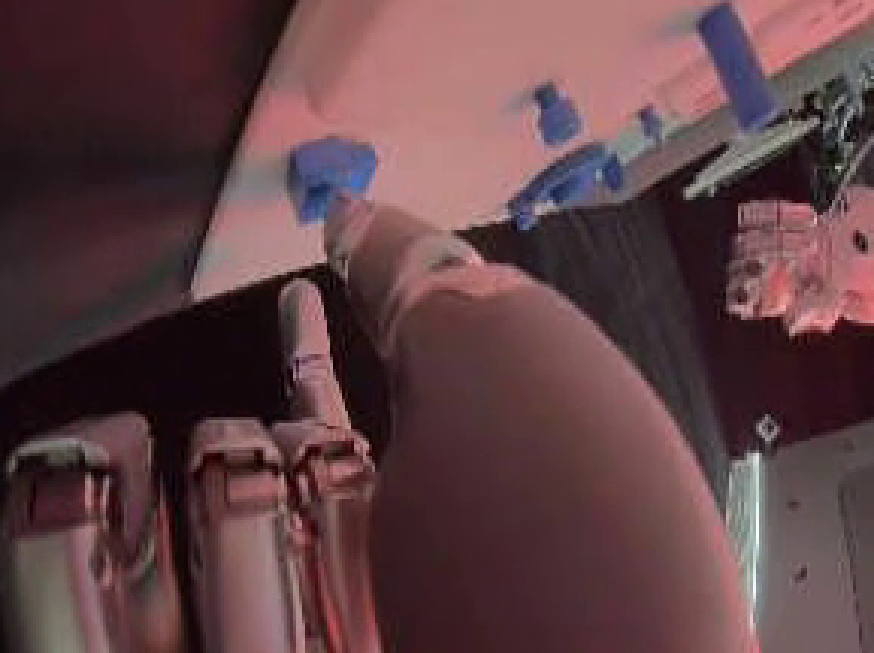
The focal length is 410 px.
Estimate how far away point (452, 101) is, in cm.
10.0
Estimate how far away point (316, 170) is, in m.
0.11
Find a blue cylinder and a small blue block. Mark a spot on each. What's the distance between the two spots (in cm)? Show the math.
Blue cylinder: pixel (748, 86), depth: about 9.6 cm
Small blue block: pixel (331, 167), depth: about 11.0 cm
Gap in the image plane: about 13.9 cm
Depth gap = 11.0 - 9.6 = 1.4 cm
Total distance = sqrt(gap in the image plane^2 + depth gap^2) = sqrt(13.9^2 + 1.4^2) = 14.0 cm
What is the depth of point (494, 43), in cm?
8.3
